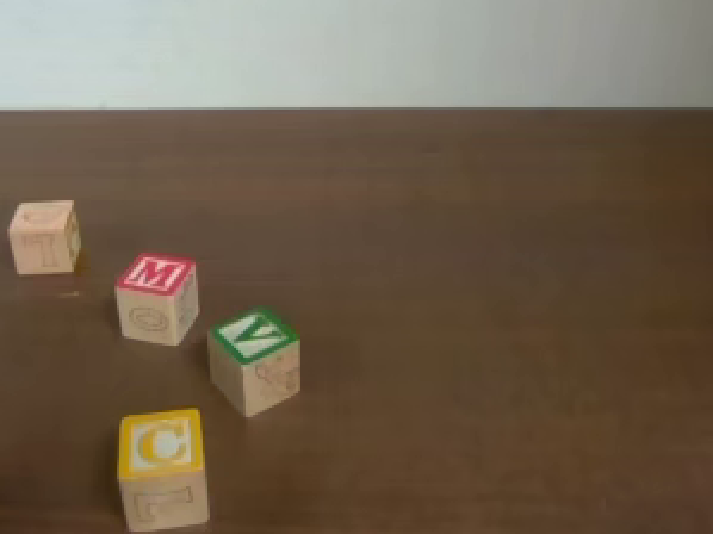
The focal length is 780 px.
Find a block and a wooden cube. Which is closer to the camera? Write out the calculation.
Block: pixel (153, 287), depth ≈ 36.8 cm
Wooden cube: pixel (165, 497), depth ≈ 28.1 cm
Compare the depths: 28.1 < 36.8
Closer to the camera: wooden cube
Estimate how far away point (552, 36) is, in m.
0.596
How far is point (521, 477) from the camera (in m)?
0.306
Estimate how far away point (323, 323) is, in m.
0.393
